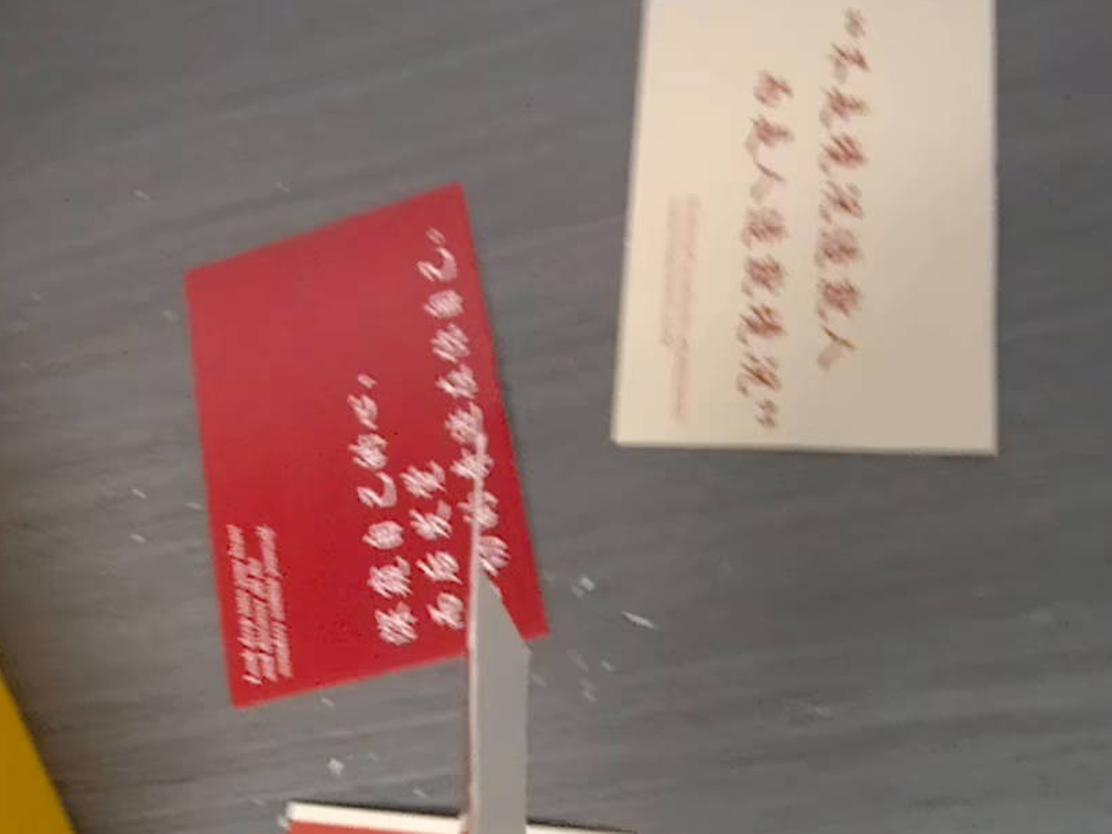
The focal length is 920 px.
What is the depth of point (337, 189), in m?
0.305
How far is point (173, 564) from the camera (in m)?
0.292
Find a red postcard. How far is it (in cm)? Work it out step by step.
Pixel: (346, 353)
Endpoints: (307, 235), (391, 669)
Size in the image = √((391 - 307)² + (669 - 235)²) = 442 px
Physical size ≈ 13.6 cm
Depth = focal length × physical size / size in the image = 920 × 13.6 / 442 = 28.3 cm
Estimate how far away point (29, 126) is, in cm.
34.4
